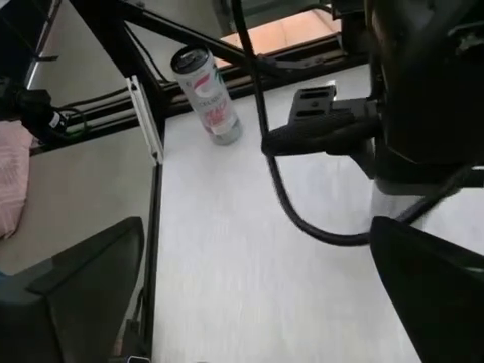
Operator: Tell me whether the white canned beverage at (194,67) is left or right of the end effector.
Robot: The answer is left.
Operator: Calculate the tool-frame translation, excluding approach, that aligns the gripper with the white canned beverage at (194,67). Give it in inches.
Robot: Move 2.1 in left and 1.7 in up.
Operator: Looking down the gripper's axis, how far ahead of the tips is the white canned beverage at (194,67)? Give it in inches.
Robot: Around 13.7 in to go.
